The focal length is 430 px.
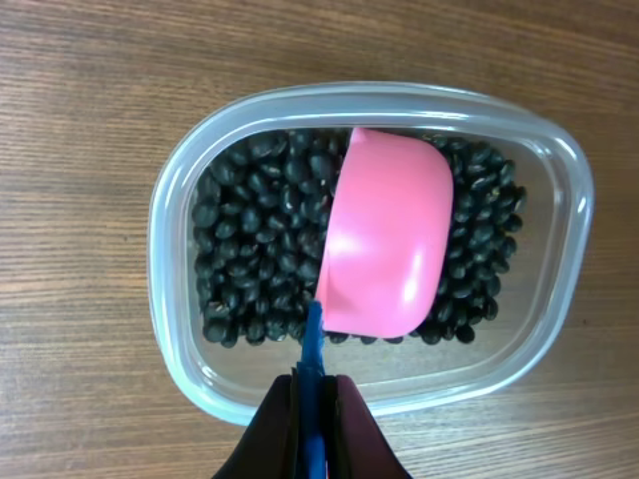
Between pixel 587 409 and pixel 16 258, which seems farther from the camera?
pixel 587 409

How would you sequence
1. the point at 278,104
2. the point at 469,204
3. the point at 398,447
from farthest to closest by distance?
the point at 398,447 > the point at 469,204 > the point at 278,104

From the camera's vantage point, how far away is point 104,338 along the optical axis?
0.206m

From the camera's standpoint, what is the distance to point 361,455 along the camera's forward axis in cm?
6.1

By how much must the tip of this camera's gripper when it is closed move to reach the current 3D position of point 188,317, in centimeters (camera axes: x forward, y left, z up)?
(4.7, 4.2, 0.9)

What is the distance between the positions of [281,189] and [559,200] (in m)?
0.109

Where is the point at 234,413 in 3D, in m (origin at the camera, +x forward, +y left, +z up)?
(0.149, 0.029, -0.060)

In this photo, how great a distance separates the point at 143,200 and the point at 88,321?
0.064m

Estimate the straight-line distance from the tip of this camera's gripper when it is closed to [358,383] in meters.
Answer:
0.171

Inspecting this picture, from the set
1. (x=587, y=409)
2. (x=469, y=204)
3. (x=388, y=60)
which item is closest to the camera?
(x=469, y=204)

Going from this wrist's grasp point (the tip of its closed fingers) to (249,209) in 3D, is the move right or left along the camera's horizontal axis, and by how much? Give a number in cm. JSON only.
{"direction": "left", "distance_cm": 2.4}

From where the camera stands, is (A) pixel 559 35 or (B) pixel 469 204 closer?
(B) pixel 469 204

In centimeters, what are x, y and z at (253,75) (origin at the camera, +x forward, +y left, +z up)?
(18.7, 2.9, 7.2)

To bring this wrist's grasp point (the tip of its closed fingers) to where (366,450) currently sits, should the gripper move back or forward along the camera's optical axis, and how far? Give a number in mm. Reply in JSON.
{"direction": "back", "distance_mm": 32}

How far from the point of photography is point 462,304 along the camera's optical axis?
0.199m

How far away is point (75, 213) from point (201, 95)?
0.075 m

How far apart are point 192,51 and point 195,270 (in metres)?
0.092

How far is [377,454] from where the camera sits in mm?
61

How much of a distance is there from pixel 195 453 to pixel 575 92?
0.290 m

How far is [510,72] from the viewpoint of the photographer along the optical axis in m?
0.221

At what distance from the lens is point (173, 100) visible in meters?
0.182

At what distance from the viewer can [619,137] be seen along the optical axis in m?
0.252

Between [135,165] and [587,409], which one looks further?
[587,409]

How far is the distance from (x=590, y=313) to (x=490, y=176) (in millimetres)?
179

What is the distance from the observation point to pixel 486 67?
0.216 metres

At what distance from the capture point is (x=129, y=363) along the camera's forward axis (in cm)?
21.3

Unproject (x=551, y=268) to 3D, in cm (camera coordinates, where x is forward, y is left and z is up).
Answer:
(17.8, -9.6, -1.2)
